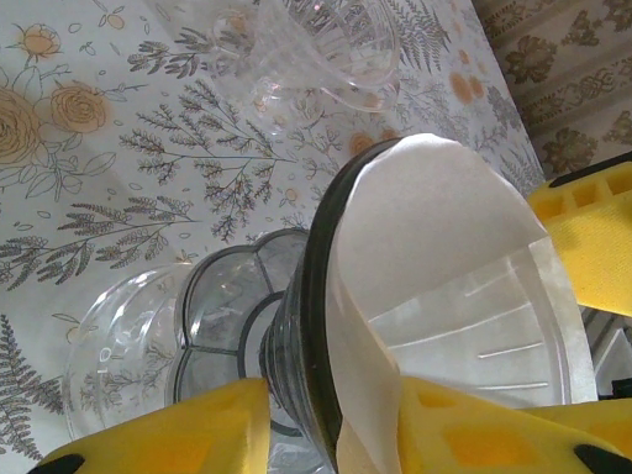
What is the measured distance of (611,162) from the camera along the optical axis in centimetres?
16.2

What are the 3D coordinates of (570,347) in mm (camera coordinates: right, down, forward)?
(80, 35, 150)

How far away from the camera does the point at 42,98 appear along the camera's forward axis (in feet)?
0.78

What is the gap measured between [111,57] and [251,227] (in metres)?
0.13

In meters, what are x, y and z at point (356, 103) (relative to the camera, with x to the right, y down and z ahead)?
(0.033, -0.112, 0.397)

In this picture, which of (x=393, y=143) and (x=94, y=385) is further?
(x=94, y=385)

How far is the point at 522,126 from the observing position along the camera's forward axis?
0.63m

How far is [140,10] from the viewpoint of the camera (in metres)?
0.29

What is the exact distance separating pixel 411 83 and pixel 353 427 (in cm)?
43.8

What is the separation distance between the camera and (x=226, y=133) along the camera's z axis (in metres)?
0.31

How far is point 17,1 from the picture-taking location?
0.790 ft

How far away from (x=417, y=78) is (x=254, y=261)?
0.38 m

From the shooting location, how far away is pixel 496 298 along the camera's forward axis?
15.8 cm

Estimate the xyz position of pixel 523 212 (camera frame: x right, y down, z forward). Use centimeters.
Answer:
(6.4, -0.7, 14.7)

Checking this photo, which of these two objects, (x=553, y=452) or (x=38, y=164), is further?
(x=38, y=164)

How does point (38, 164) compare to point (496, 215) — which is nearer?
point (496, 215)

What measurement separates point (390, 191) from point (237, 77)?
0.23 metres

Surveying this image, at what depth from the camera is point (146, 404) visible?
0.23 m

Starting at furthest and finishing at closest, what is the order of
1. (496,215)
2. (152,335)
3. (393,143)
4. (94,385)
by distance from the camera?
(152,335), (94,385), (496,215), (393,143)

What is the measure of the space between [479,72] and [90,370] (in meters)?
0.55

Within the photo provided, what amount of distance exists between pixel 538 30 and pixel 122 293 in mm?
655

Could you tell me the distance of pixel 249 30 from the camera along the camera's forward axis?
13.53 inches

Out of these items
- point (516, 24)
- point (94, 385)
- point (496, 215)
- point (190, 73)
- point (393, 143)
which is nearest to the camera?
point (393, 143)
